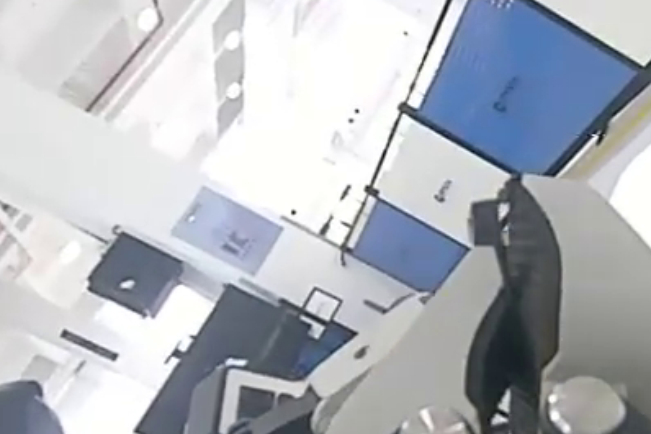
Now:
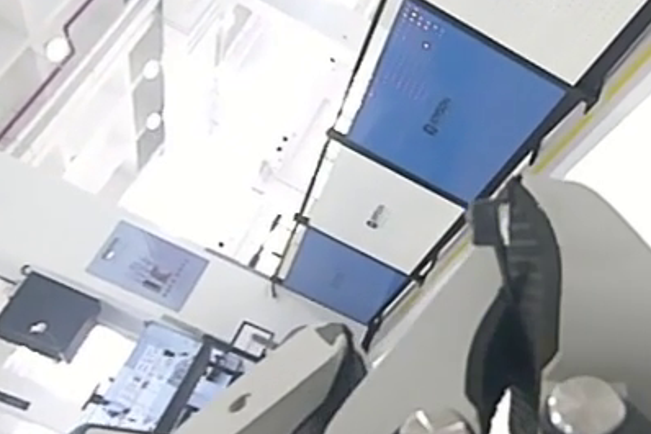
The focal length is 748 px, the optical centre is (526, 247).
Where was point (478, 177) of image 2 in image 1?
[544, 156]
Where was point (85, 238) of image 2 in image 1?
[170, 202]
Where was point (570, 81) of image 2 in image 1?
[641, 61]
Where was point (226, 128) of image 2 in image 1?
[302, 98]
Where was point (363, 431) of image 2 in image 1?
on the gripper
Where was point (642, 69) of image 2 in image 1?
out of view
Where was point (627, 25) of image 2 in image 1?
out of view
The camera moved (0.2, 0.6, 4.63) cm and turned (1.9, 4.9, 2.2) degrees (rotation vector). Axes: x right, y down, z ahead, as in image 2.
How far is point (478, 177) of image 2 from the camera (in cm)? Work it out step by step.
Same point in image 1: (544, 156)
Lens distortion: small
Corrected for the turn = (544, 156) rotated by (-1.9, -4.9, -2.2) degrees = (477, 182)
Disparity in y = 182 - 177 = 5 px, too small to triangulate
Estimated depth ≈ 392.5 cm
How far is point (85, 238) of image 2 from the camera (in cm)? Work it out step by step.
Same point in image 1: (170, 202)
Lens distortion: too large to triangulate
Estimated depth ≈ 412.7 cm
